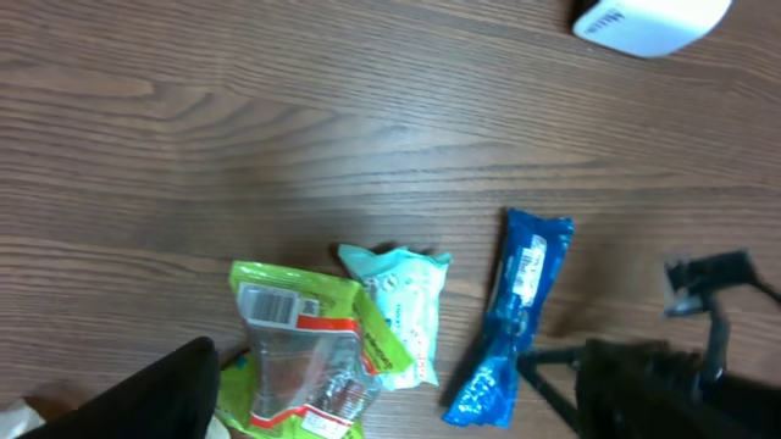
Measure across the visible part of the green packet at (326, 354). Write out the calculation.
Physical size ≈ 10.0 cm
Edge pixels: (250, 348), (411, 362)
Apparent size = sqrt((411 - 250)^2 + (362 - 348)^2) = 162 px
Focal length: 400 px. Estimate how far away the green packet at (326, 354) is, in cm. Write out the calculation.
Distance from the camera = focal length * physical size / apparent size = 400 * 10.0 / 162 = 24.7 cm
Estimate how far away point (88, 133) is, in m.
0.278
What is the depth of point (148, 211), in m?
0.291
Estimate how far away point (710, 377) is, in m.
0.226
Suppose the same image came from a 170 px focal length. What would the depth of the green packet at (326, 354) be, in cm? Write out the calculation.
Distance from the camera = focal length * physical size / apparent size = 170 * 10.0 / 162 = 10.5 cm
